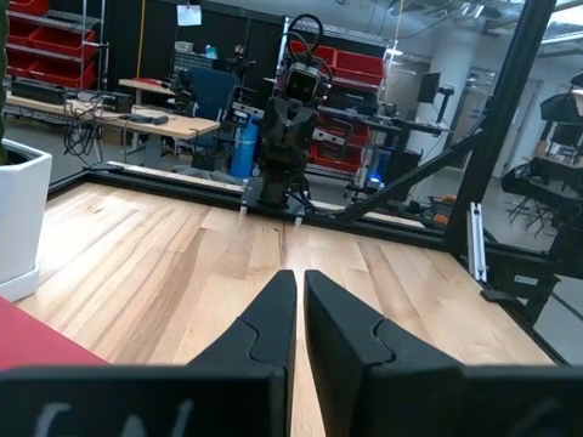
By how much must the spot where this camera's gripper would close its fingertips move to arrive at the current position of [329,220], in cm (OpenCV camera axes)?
(7.1, -1.6, 67.4)

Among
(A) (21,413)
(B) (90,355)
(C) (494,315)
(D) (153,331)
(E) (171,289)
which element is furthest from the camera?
(C) (494,315)

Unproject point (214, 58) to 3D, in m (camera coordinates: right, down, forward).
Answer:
(-0.943, -1.938, 4.718)

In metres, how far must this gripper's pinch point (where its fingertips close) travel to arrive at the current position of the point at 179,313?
0.335

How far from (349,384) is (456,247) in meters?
0.789

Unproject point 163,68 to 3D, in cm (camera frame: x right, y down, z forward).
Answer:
(-159.4, -186.0, 477.2)

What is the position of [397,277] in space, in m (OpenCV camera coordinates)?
(0.166, 0.093, 0.630)

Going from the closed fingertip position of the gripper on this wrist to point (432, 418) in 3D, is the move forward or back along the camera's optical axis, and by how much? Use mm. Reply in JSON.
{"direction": "back", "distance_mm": 67}

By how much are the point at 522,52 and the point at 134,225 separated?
0.702m

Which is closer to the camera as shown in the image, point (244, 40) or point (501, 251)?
point (501, 251)

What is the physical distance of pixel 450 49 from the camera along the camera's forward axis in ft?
15.229

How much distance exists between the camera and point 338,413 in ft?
0.251

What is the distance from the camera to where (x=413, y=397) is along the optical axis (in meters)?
0.047

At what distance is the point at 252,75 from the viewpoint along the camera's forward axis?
4.791 meters

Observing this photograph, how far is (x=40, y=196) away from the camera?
364 mm

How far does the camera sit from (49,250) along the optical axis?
0.472 m

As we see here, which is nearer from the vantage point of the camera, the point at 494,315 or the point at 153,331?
the point at 153,331

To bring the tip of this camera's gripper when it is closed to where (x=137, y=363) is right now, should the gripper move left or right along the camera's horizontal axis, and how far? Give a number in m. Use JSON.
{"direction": "left", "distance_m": 0.136}

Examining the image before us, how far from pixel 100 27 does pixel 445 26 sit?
403.7 centimetres

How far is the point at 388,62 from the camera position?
15.493ft

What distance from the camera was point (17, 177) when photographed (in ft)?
1.044

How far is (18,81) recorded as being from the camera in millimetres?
2035

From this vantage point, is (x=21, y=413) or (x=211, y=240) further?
(x=211, y=240)

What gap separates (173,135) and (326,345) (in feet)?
6.490

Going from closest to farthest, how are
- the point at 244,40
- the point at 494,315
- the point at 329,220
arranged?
1. the point at 494,315
2. the point at 329,220
3. the point at 244,40

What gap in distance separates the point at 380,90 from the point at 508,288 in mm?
4353

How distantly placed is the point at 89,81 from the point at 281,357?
554.3 cm
